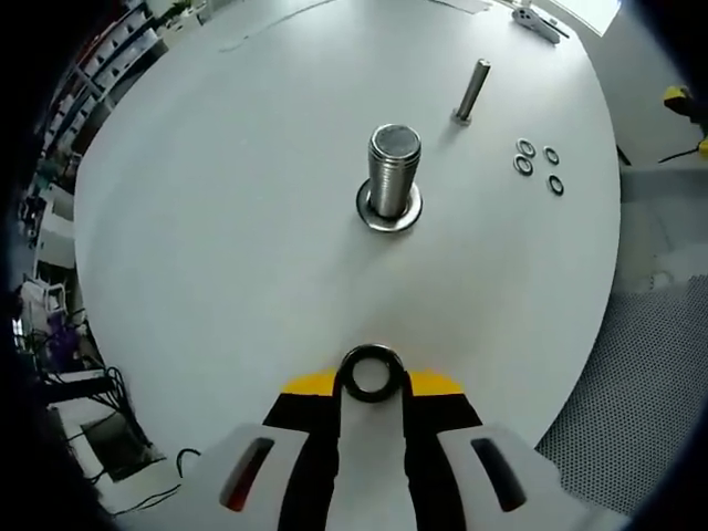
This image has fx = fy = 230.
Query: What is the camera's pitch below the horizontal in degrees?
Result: around 80°
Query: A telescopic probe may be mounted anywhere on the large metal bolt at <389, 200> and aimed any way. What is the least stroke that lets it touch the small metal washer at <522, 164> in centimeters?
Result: around 9.4cm
